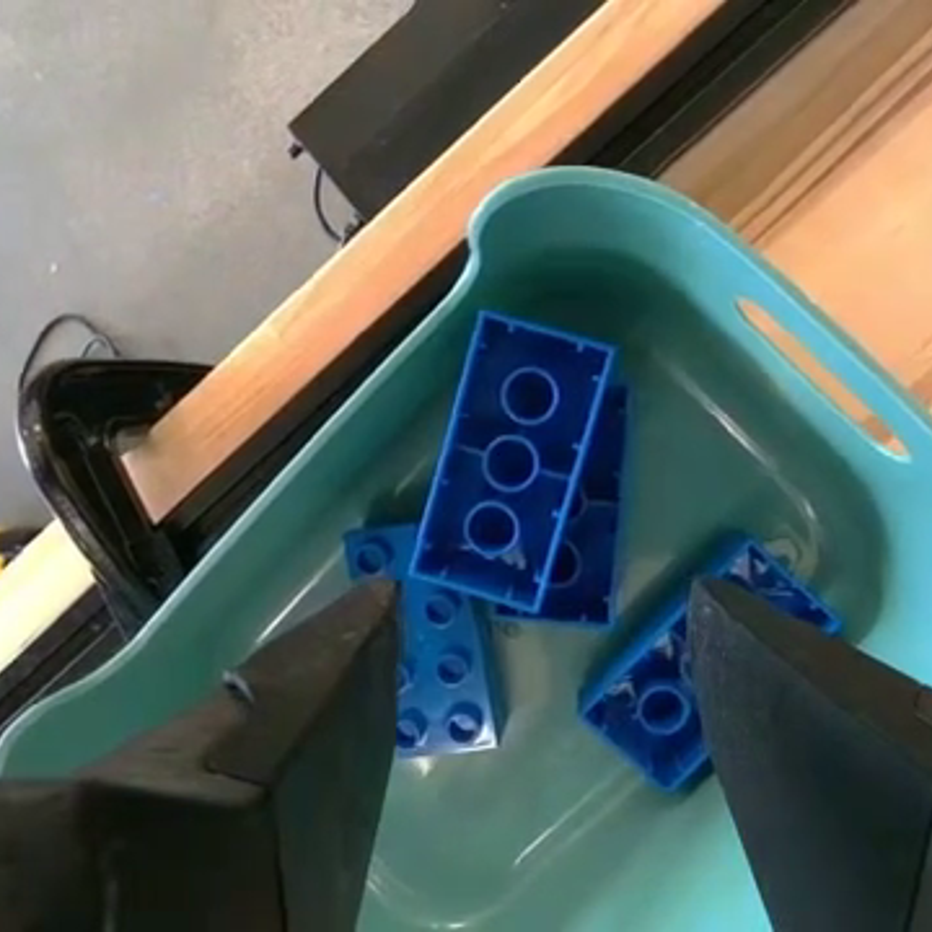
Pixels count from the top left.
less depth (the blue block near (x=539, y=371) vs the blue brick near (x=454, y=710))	the blue block
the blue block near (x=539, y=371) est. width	3.2cm
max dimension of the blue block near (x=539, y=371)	6.4cm
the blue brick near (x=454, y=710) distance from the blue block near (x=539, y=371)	9.6cm
